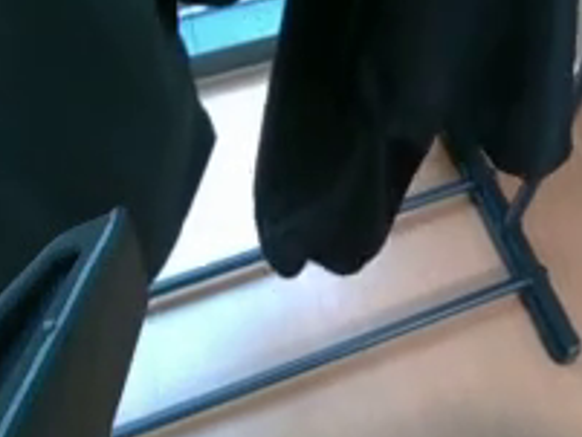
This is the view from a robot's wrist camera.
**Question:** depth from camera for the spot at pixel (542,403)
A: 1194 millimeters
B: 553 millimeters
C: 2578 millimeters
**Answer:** A: 1194 millimeters

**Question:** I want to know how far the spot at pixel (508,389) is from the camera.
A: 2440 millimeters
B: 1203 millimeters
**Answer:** B: 1203 millimeters

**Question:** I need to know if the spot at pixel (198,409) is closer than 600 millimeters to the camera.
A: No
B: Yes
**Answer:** A: No

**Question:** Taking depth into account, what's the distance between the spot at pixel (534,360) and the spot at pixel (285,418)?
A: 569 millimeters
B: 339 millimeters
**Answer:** B: 339 millimeters

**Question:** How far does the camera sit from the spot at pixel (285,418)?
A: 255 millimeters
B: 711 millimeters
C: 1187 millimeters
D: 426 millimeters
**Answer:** C: 1187 millimeters

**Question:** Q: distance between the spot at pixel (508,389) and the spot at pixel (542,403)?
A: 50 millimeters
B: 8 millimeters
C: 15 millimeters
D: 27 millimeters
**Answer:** A: 50 millimeters

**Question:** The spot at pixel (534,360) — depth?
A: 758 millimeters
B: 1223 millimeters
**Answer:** B: 1223 millimeters

